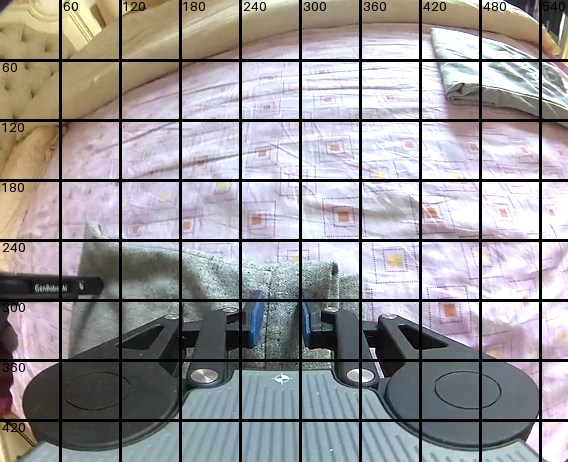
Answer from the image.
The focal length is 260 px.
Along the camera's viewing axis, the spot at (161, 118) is 402 millimetres out.
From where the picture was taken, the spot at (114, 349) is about 62 millimetres away.
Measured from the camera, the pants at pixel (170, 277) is 187 millimetres away.
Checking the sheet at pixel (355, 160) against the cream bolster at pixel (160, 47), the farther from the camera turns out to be the cream bolster.
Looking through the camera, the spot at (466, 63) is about 249 millimetres away.
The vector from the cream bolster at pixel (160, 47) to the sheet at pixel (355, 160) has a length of 580 millimetres.
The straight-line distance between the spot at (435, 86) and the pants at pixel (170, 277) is 386 millimetres.
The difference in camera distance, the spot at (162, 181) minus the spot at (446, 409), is 281 millimetres.
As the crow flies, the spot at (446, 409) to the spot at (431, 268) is 173 millimetres.
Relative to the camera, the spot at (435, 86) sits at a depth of 274 millimetres.
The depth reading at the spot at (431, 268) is 191 millimetres.
